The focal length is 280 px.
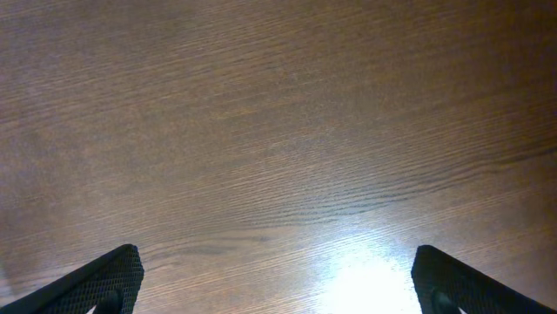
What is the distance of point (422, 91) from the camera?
300 mm

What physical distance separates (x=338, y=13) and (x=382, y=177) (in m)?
0.177

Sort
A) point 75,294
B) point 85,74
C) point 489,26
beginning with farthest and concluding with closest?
point 489,26
point 85,74
point 75,294

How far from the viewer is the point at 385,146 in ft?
0.991

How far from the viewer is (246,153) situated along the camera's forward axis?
29.1 cm

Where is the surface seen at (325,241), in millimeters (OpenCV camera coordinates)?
(53, 92, 306)

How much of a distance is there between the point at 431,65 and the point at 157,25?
0.284 meters

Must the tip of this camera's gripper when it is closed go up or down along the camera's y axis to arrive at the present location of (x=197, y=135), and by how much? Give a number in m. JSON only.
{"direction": "up", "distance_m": 0.055}

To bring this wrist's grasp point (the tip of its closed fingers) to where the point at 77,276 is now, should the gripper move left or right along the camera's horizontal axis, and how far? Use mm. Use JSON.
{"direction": "left", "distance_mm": 49}

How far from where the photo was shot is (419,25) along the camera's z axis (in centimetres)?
29.4

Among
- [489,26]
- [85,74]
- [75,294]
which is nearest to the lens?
[75,294]

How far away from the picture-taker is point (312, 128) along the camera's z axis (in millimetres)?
294

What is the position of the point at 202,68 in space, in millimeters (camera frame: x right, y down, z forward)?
(-73, -87, 281)

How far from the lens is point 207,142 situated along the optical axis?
287 mm

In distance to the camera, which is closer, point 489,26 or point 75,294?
point 75,294

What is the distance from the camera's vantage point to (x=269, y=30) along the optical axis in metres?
0.283

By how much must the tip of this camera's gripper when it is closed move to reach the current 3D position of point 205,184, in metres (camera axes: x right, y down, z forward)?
(-0.072, -0.006, 0.196)

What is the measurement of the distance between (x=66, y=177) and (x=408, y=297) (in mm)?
389

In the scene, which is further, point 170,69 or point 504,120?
point 504,120

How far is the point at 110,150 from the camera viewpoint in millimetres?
281

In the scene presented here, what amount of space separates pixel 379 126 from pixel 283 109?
10.4 centimetres

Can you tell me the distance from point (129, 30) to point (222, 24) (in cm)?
9.0

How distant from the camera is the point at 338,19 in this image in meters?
0.287

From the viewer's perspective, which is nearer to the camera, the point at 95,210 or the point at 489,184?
the point at 95,210

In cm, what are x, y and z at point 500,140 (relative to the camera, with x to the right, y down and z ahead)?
(25.1, -1.7, 31.2)

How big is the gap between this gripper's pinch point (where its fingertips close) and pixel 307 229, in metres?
0.216

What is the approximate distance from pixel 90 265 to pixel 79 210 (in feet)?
0.846
